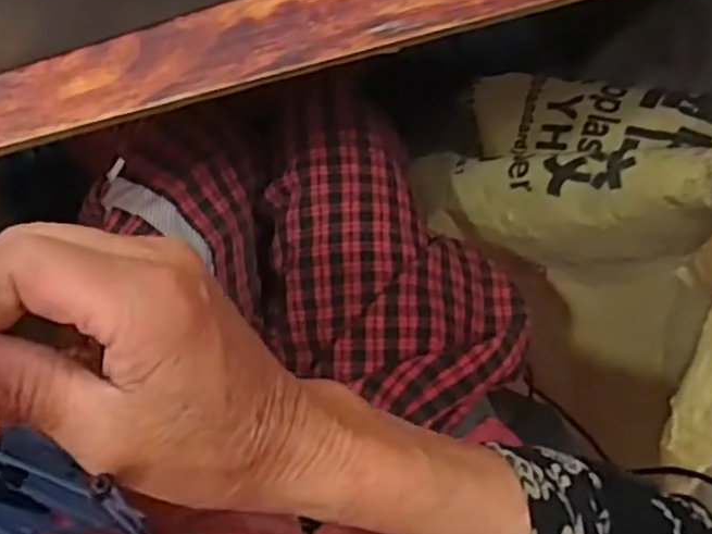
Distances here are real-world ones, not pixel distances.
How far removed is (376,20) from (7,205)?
2.169ft

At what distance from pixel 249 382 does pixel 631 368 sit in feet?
1.95

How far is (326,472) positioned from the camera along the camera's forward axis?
25.8 centimetres

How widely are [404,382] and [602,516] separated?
225 millimetres

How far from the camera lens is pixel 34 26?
320 mm

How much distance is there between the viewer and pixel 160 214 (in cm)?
52.7

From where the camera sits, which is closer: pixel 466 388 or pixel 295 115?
pixel 466 388

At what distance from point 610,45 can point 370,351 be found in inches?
29.37

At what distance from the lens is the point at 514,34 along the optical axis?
994 millimetres

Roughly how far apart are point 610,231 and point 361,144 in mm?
232

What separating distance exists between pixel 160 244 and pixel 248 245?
32.8 centimetres

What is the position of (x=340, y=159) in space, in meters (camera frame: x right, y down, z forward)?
(-0.012, -0.081, 0.573)

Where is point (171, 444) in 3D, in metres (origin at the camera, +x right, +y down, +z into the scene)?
(-0.055, 0.052, 0.230)

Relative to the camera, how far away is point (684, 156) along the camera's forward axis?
1.944 ft

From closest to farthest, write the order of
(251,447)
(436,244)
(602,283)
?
1. (251,447)
2. (436,244)
3. (602,283)

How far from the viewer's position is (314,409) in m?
0.26

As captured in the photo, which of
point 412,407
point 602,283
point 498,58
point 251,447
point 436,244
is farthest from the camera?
point 498,58

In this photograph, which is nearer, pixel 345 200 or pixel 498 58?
pixel 345 200

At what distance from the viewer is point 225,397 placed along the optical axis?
0.23 meters

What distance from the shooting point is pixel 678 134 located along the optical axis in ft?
2.48

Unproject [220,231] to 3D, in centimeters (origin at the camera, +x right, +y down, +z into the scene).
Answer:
(-9.8, -2.6, 54.5)

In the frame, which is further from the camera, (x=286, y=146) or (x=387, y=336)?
(x=286, y=146)

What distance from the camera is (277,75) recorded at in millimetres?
339
